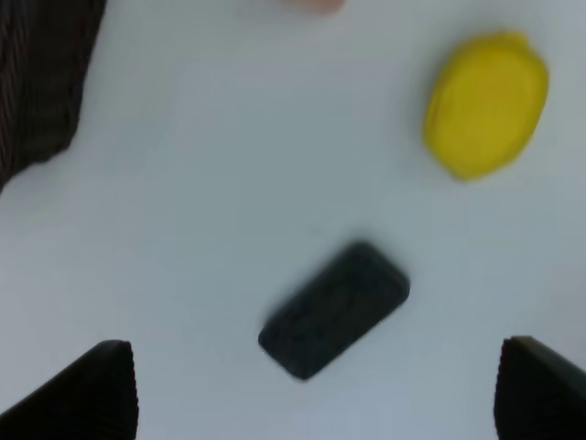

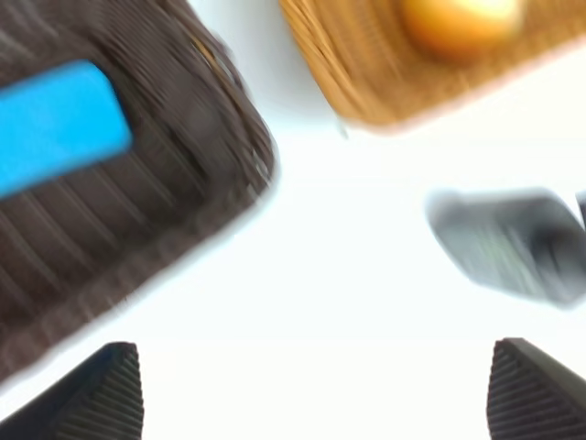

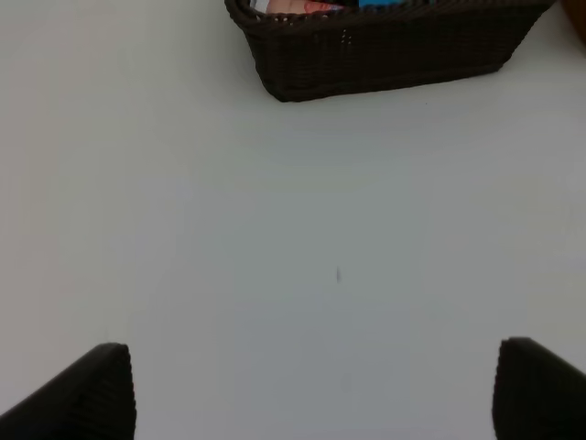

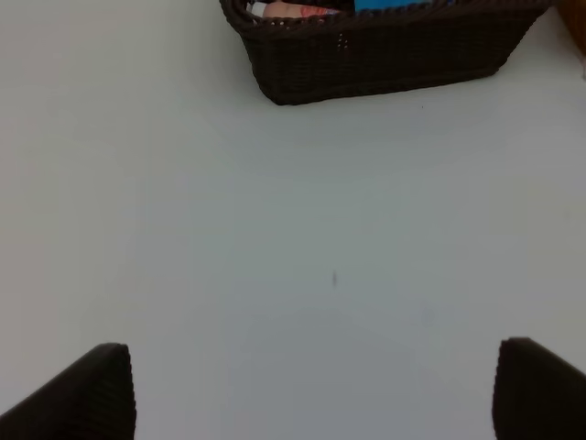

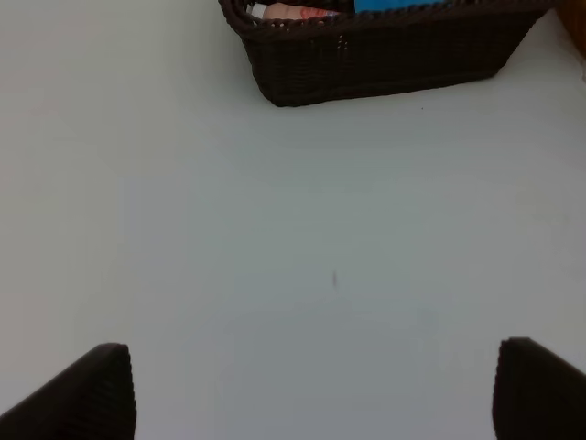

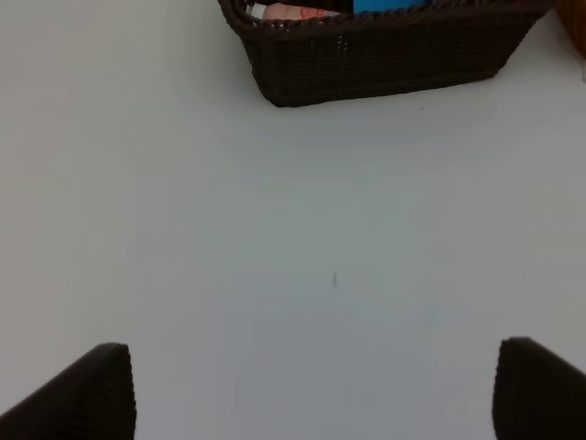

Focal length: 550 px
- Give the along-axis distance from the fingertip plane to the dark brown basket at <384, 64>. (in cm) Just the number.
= 28.3
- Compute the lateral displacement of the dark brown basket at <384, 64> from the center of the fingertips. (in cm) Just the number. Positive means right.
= 5.6
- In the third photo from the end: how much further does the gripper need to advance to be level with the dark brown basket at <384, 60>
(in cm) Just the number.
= 28.2
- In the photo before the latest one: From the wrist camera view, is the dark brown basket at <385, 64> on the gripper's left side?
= No
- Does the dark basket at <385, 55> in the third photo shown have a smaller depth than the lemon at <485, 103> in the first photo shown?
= No
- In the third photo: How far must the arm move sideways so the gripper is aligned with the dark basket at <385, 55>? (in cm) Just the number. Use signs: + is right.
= 5.6
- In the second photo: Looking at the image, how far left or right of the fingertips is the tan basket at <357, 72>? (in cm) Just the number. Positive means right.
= 3.4
